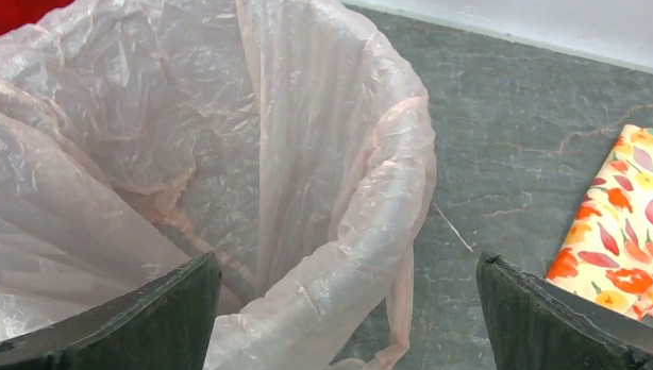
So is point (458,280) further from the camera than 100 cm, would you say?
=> nope
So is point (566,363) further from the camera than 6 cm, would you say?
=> yep
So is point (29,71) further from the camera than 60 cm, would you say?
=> nope
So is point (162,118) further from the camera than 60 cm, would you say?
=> nope
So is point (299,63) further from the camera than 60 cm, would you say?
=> nope
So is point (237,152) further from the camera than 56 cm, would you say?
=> nope
